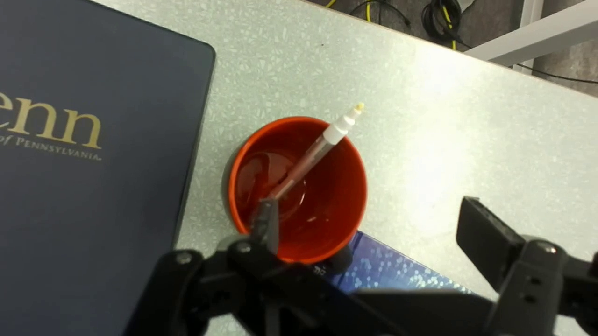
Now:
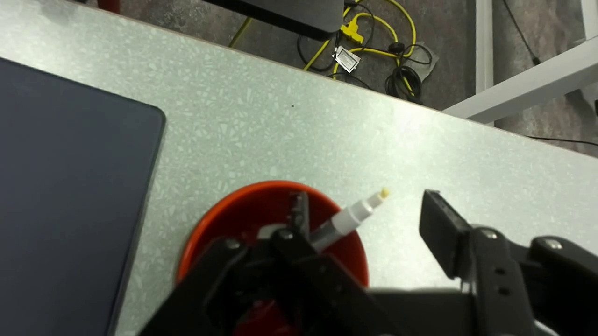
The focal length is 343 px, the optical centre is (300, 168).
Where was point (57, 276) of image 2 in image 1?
[142, 174]
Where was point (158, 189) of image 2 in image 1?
[210, 113]
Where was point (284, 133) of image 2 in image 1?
[313, 70]
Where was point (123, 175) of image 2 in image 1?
[184, 101]
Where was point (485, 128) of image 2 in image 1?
[504, 70]
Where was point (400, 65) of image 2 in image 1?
out of view
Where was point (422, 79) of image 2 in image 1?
[463, 9]
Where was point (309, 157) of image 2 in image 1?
[333, 92]
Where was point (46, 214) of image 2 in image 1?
[132, 128]
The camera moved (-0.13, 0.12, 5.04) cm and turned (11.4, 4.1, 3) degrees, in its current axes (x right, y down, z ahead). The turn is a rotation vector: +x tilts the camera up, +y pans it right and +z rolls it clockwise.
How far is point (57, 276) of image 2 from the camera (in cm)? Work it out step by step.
In image 1: (142, 174)
Lens distortion: small
Without the rotation = (142, 174) rotated by (-11.4, -4.1, -3) degrees = (109, 255)
Shift in x = 109 - 57 = 52 px
Pixels from centre = 109 - 300 = -191 px
Depth = (focal length * move right - pixels from centre * move ahead) / shift = (343 * (-0.13) - (-191) * 5.04) / 52 = (-44.59 - (-962.64)) / 52 = 918.05 / 52 = 17.7 cm
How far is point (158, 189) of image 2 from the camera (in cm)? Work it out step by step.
In image 1: (210, 113)
Lens distortion: small
Without the rotation = (210, 113) rotated by (-11.4, -4.1, -3) degrees = (183, 187)
Shift in x = 183 - 158 = 25 px
Pixels from centre = 183 - 300 = -117 px
Depth = (focal length * move right - pixels from centre * move ahead) / shift = (343 * (-0.13) - (-117) * 5.04) / 25 = (-44.59 - (-589.68)) / 25 = 545.09 / 25 = 21.8 cm
